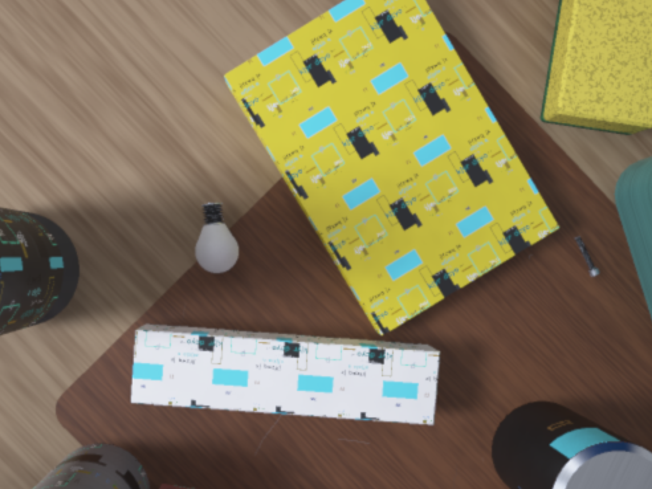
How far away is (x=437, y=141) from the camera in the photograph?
502 mm

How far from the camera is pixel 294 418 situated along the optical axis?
521 mm

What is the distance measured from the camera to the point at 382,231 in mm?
499

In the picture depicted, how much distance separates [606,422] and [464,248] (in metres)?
0.158

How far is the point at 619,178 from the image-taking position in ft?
1.757

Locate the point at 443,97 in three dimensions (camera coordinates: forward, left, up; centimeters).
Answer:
(50.2, -7.3, 9.1)

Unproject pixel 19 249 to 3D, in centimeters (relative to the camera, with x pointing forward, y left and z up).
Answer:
(39.8, 15.8, -0.3)

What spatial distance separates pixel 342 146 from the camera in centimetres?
49.8

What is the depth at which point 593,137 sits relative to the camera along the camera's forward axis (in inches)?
21.16

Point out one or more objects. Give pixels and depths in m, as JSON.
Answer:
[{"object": "can", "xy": [585, 483], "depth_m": 0.409}, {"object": "box", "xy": [285, 374], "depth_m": 0.480}]

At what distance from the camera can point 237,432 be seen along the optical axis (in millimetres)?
518

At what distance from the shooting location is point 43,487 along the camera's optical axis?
0.415 meters
